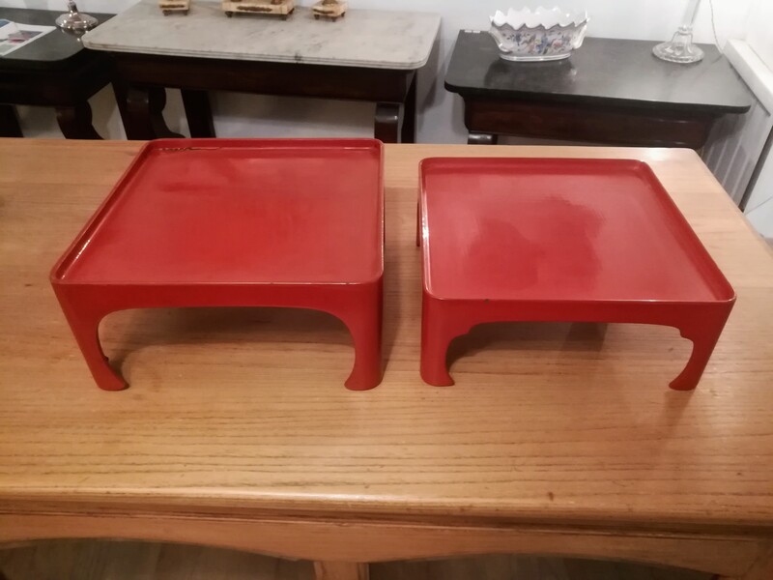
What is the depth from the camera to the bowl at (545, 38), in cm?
166.5
